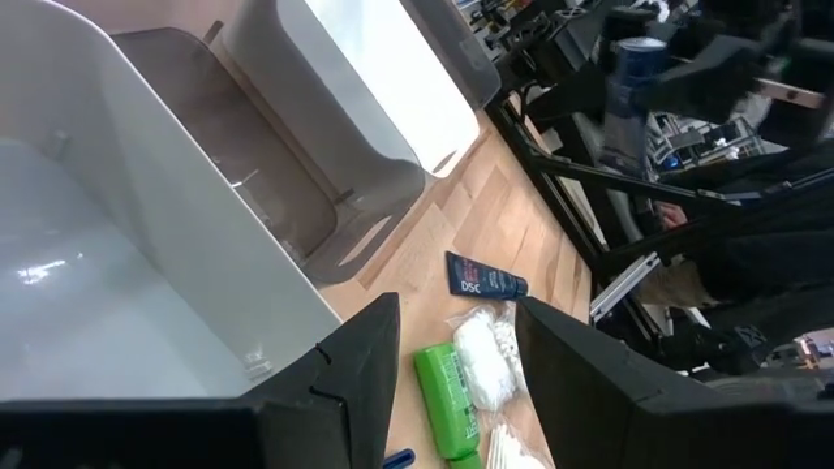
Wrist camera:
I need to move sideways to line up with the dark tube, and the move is 6 cm to the right.
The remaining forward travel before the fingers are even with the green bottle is 16 cm.
